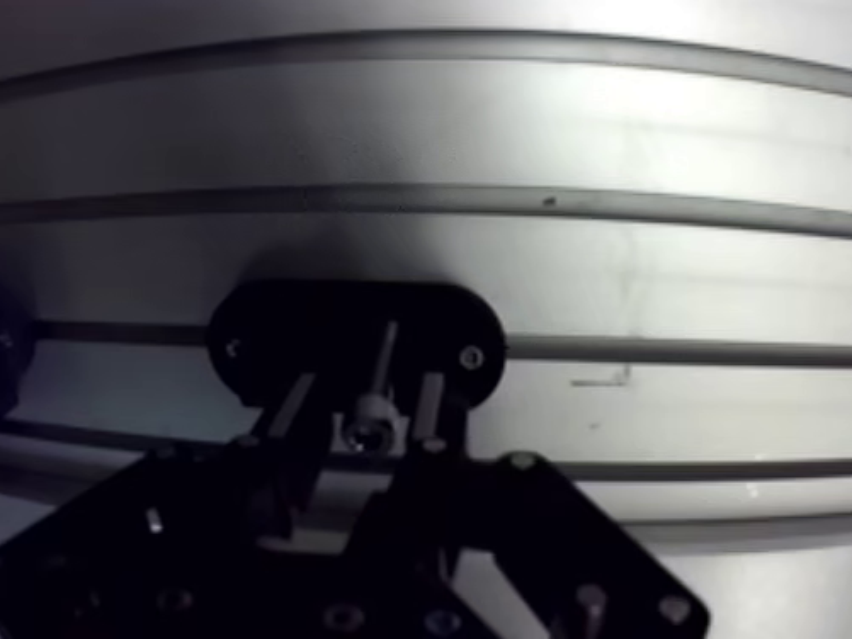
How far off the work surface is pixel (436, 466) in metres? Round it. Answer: 0.10m
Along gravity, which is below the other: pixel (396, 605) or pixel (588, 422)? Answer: Pixel (588, 422)
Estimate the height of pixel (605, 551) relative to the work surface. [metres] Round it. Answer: 0.12m
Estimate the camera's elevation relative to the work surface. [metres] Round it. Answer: 0.21m
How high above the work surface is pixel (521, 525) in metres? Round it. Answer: 0.11m
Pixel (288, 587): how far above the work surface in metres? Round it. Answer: 0.14m
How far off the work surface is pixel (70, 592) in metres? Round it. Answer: 0.14m
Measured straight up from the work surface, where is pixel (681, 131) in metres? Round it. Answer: 0.00m
